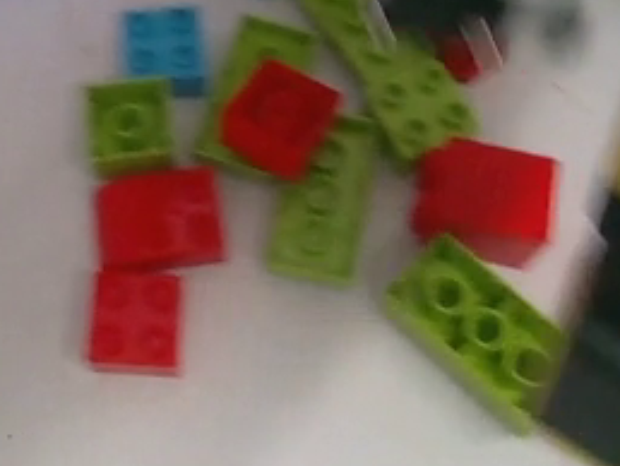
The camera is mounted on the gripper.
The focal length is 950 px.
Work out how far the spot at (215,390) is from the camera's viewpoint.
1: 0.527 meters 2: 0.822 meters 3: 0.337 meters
3
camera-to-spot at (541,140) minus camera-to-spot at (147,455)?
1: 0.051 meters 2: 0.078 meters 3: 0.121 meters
1
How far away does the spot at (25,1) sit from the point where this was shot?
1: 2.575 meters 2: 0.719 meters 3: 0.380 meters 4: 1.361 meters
3
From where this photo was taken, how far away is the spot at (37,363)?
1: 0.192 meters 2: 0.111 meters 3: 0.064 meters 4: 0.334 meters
4
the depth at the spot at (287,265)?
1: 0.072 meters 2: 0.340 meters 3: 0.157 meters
2
